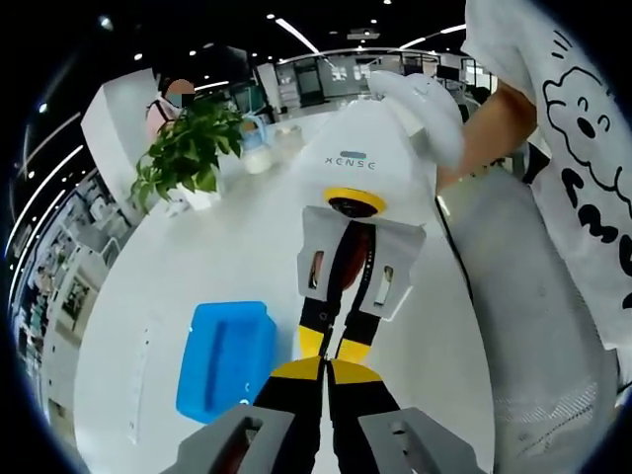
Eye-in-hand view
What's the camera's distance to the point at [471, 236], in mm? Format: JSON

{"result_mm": 305}

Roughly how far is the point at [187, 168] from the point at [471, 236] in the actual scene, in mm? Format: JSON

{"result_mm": 659}

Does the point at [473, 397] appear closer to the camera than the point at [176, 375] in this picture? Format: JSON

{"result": true}

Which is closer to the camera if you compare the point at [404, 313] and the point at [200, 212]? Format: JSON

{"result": "point at [404, 313]"}

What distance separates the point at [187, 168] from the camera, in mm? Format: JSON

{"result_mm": 419}

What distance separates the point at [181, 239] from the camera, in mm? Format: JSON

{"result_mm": 506}

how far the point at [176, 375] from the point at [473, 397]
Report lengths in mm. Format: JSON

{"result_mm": 455}

